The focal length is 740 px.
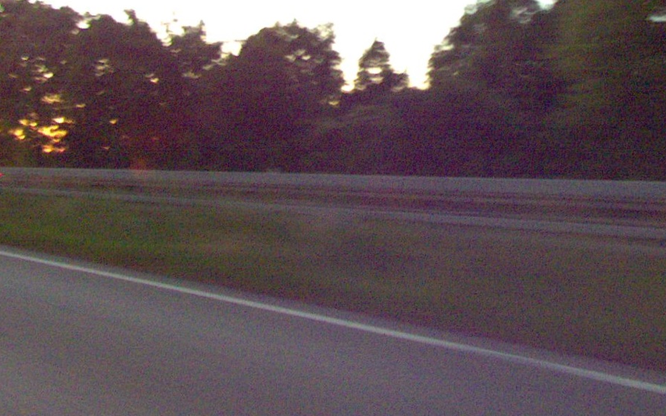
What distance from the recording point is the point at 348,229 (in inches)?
413

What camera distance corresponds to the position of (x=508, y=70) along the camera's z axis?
109 feet

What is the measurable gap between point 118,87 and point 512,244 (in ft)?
106

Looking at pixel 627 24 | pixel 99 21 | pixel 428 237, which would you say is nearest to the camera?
pixel 428 237

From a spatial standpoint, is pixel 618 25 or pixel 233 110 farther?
pixel 233 110

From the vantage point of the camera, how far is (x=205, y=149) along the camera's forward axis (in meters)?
35.1

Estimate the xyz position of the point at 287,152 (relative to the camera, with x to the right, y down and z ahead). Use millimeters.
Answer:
(-1950, -2363, 32388)

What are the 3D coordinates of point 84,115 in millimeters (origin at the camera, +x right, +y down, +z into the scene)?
(-12623, -4654, 38338)

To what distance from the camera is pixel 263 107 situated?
3077cm

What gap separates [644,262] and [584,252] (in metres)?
0.61

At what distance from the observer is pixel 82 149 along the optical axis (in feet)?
145

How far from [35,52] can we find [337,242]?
37817 mm

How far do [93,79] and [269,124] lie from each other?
10.5 meters

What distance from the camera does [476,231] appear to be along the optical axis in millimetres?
8208

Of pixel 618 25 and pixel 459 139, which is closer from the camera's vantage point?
pixel 618 25

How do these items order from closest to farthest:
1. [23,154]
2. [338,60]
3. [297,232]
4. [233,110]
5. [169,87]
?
[297,232] < [233,110] < [169,87] < [23,154] < [338,60]

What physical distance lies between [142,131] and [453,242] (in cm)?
3224

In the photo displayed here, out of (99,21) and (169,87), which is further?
(99,21)

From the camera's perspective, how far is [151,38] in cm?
3727

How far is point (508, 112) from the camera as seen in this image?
25.4 metres

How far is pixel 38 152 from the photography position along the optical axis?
47.0 m

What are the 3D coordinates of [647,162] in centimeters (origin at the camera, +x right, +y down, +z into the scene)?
(905, -128, 2077)

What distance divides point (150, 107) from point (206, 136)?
114 inches
